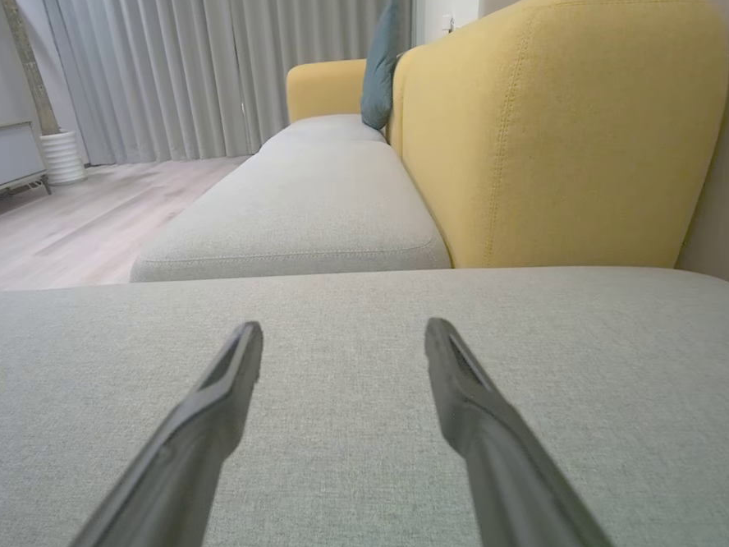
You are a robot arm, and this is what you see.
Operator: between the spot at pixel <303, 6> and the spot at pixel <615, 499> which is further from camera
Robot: the spot at pixel <303, 6>
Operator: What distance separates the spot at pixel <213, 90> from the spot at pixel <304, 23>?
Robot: 95cm
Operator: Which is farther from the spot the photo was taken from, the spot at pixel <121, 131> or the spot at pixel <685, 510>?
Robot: the spot at pixel <121, 131>
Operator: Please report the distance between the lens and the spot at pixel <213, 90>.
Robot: 352cm
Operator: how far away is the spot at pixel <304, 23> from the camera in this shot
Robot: 336cm
